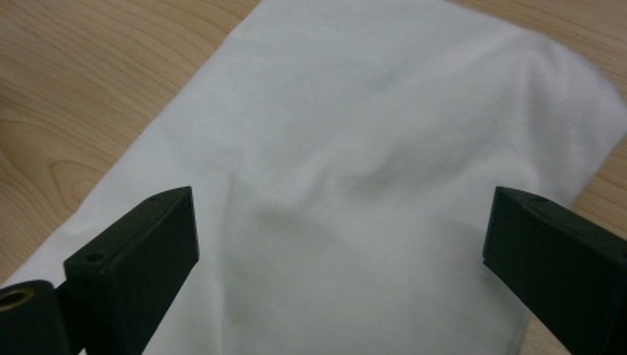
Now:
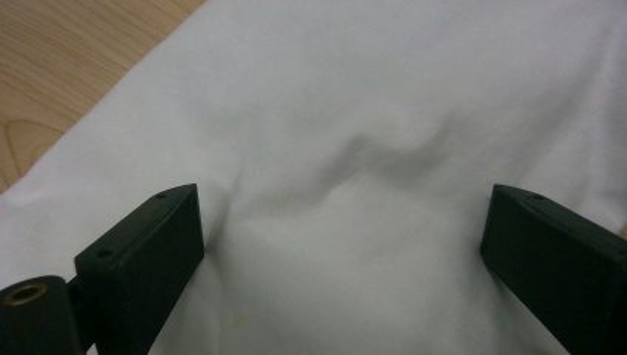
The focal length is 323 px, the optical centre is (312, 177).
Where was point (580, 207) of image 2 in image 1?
hidden
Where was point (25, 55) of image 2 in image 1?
[71, 110]
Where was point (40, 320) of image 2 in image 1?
on the gripper
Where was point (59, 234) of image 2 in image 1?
hidden
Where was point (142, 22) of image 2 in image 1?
[161, 78]
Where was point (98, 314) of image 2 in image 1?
on the gripper
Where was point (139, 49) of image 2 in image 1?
[159, 101]
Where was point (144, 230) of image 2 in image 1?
on the gripper
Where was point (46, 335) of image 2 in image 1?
on the gripper
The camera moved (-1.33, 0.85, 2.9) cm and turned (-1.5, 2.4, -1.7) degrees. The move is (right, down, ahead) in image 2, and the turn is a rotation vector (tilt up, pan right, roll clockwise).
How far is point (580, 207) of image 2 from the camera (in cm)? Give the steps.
Match in image 1: hidden, so can't triangulate
Estimated depth ~ 9.4 cm
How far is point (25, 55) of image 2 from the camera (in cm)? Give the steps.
Match in image 1: (71, 110)
Lens distortion: small
Without the rotation = (71, 110) rotated by (1.5, -2.4, 1.7) degrees = (50, 91)
Shift in y = 91 - 55 = 36 px
Pixels from centre = 91 - 177 = -86 px
Depth = (focal length * move down - pixels from centre * move ahead) / shift = (323 * 0.85 - (-86) * 2.9) / 36 = (274.55 - (-249.4)) / 36 = 523.95 / 36 = 14.6 cm
